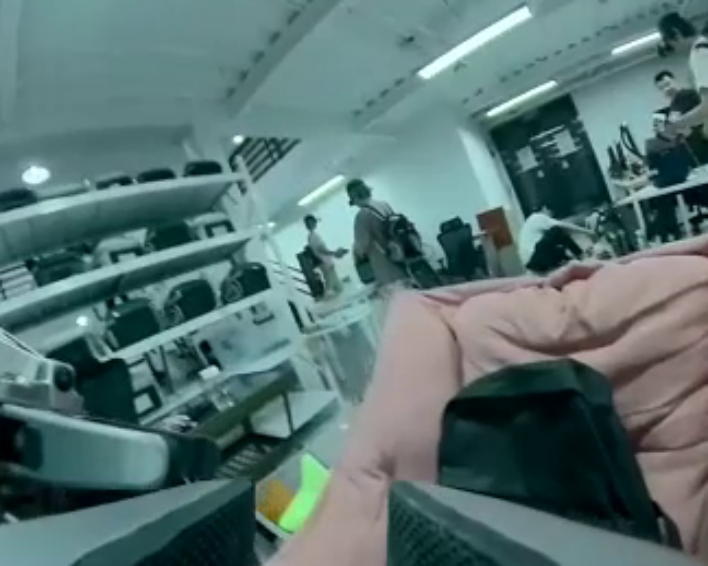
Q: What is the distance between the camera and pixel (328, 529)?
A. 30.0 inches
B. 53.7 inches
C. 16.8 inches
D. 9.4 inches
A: C
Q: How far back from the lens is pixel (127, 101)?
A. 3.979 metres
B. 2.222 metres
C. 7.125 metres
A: B
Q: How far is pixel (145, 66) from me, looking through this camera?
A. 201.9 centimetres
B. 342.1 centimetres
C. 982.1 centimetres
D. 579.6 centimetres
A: A
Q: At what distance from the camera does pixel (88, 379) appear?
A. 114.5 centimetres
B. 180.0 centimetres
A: A
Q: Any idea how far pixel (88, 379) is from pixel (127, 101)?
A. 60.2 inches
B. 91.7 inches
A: B
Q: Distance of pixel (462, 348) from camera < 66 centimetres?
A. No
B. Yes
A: B
